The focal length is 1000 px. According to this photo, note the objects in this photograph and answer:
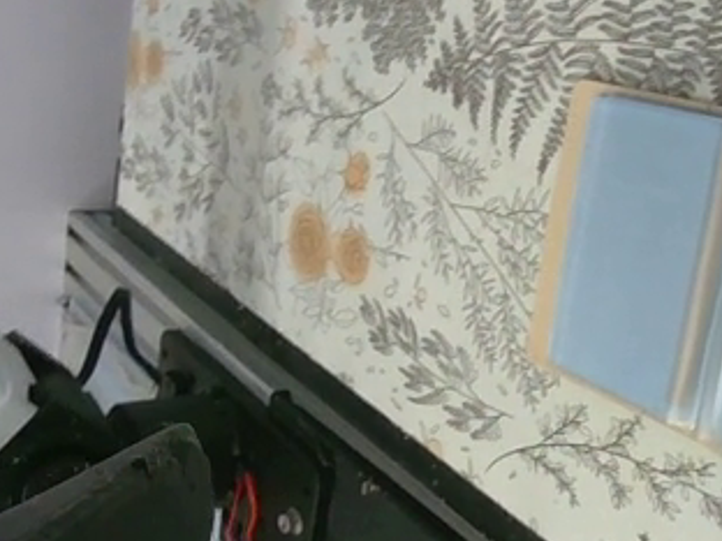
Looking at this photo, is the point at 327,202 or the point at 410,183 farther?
the point at 327,202

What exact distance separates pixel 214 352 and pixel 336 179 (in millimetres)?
157

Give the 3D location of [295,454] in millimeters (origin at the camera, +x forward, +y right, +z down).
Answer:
(512, -32, 93)

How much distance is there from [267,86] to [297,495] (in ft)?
0.70

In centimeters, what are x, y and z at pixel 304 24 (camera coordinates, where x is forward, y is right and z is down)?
(50.8, -2.6, -12.1)

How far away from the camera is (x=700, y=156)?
0.957ft

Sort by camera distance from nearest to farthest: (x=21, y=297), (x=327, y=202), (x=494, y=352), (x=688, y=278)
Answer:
(x=688, y=278), (x=494, y=352), (x=327, y=202), (x=21, y=297)

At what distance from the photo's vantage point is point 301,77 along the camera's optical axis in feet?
1.68

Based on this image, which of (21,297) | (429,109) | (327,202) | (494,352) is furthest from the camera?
(21,297)

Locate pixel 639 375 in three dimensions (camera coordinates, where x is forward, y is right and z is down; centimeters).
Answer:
(31.5, 9.1, 3.4)

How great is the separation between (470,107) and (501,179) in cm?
3.4

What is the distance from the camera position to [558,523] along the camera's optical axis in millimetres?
366

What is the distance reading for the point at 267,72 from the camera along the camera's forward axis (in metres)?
0.54

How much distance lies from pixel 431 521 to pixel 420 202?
0.457ft

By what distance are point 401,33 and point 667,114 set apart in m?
0.17

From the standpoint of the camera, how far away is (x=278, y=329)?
0.54 m

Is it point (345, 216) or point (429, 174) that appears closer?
point (429, 174)

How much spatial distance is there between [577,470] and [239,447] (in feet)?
0.81

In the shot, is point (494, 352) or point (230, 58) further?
point (230, 58)

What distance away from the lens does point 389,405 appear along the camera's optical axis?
1.499 feet

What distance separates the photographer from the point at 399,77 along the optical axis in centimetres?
44.1

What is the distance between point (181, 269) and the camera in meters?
0.64

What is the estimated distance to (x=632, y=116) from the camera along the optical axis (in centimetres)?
31.5
